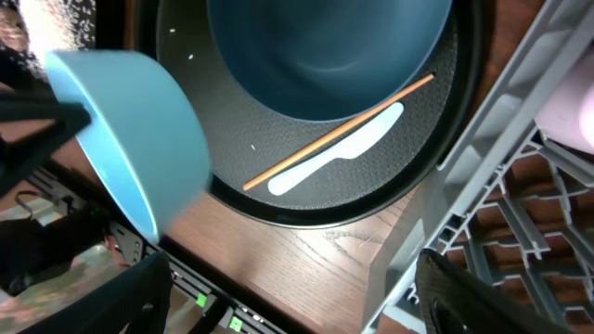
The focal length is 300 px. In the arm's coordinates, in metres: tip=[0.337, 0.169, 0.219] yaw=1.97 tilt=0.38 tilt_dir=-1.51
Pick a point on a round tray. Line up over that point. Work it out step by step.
Round tray: at (254, 137)
Going straight down, the gripper lands at: (376, 137)
Offset right in the picture ≈ -0.138 m
Offset up in the picture ≈ -0.012 m
Picture right, in the arm's axes = (cos(yaw), sin(yaw)) = (cos(1.97), sin(1.97)) = (-0.389, 0.921)
Picture up, in the arm's axes = (-sin(yaw), cos(yaw)) = (-0.921, -0.389)
Move = offset right × picture right + offset up × picture up = -0.138 × (-0.389, 0.921) + (-0.012) × (-0.921, -0.389) = (0.065, -0.122) m
Target = tip + move = (0.337, 0.169) + (0.065, -0.122) = (0.402, 0.047) m
Length of the move = √(0.065² + (-0.122)²) = 0.138 m
Already lined up (within 0.02 m)? 0.138 ≥ 0.02, so no
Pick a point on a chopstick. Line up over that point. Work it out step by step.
Chopstick: at (345, 128)
Going straight down, the gripper lands at: (376, 137)
Offset right in the picture ≈ -0.031 m
Offset up in the picture ≈ 0.007 m
Picture right, in the arm's axes = (cos(yaw), sin(yaw)) = (cos(1.97), sin(1.97)) = (-0.389, 0.921)
Picture up, in the arm's axes = (-sin(yaw), cos(yaw)) = (-0.921, -0.389)
Move = offset right × picture right + offset up × picture up = -0.031 × (-0.389, 0.921) + 0.007 × (-0.921, -0.389) = (0.006, -0.031) m
Target = tip + move = (0.337, 0.169) + (0.006, -0.031) = (0.343, 0.138) m
Length of the move = √(0.006² + (-0.031)²) = 0.032 m
Already lined up (within 0.02 m)? 0.032 ≥ 0.02, so no
